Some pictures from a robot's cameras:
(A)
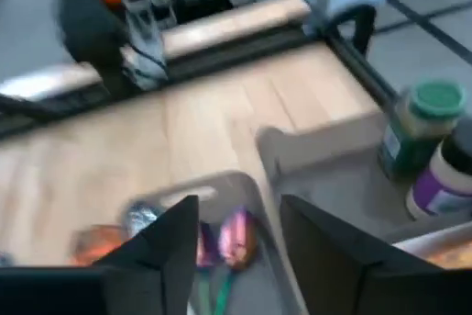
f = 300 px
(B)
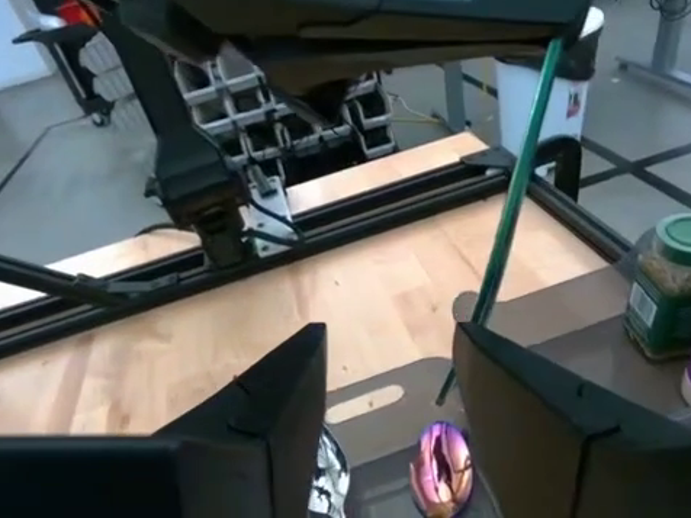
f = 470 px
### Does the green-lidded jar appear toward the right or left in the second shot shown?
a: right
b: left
a: right

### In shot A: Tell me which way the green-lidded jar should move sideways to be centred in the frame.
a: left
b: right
a: left

